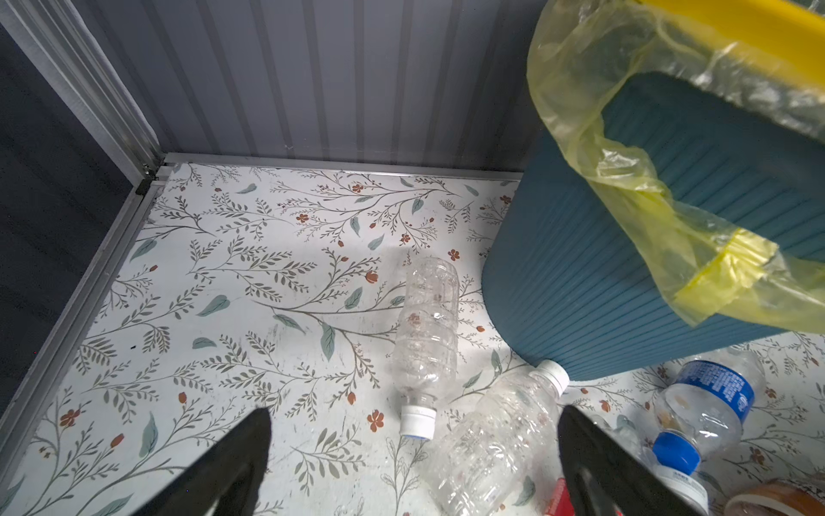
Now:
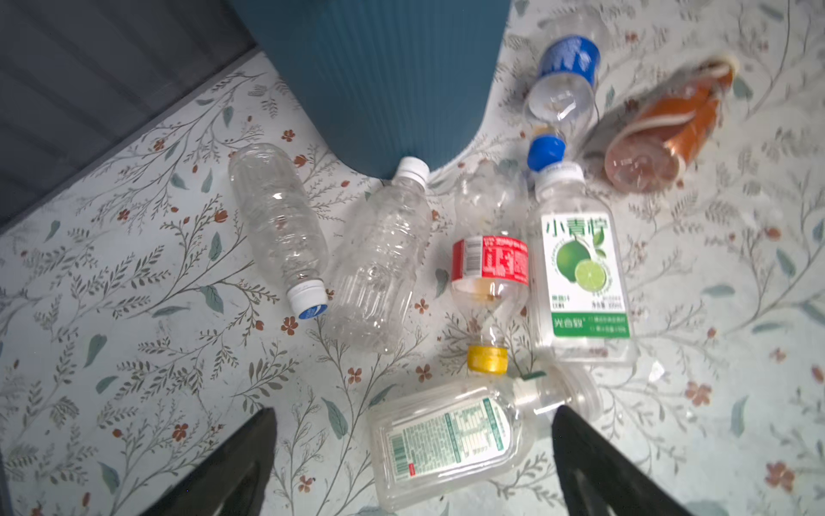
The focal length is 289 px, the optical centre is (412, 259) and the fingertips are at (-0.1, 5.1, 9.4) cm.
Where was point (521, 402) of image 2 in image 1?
out of view
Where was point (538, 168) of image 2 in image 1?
[664, 462]
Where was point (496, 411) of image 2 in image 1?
out of view
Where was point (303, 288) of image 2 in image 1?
[423, 413]
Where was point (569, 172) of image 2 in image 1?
[697, 494]
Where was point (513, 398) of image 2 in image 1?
out of view
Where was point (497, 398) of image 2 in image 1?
out of view
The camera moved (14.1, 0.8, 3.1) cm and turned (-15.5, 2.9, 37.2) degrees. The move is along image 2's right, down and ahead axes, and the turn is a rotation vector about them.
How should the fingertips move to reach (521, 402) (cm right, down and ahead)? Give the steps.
Match in image 1: out of view, so can't triangulate
Depth by eye ≈ 19.7 cm
Right of the camera ≈ 7.5 cm
Down from the camera ≈ 9.2 cm
Offset = (right, down, depth) - fingertips = (7.5, 9.2, 19.7) - (-0.1, 5.1, 9.4) = (7.6, 4.1, 10.3) cm
Between the fingers? no
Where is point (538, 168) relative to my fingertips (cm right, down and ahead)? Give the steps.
Match in image 1: (664, 462)
Lens distortion: small
With the camera's turn undone = (664, 462) rotated by (15.5, -2.9, -37.2) degrees = (665, 201)
Parallax in x = 665 - 538 = 127 px
Pixels from centre = 665 - 412 = 253 px
Depth = (focal length * move right - pixels from centre * move ahead) / parallax = (289 * 14.1 - 253 * 3.1) / 127 = (4074.9 - 784.3) / 127 = 3290.6 / 127 = 25.9 cm
Right of the camera ≈ 11.3 cm
Down from the camera ≈ -7.6 cm
Offset = (right, down, depth) - fingertips = (11.3, -7.6, 25.9) - (-0.1, 5.1, 9.4) = (11.4, -12.7, 16.5) cm
Between the fingers? no
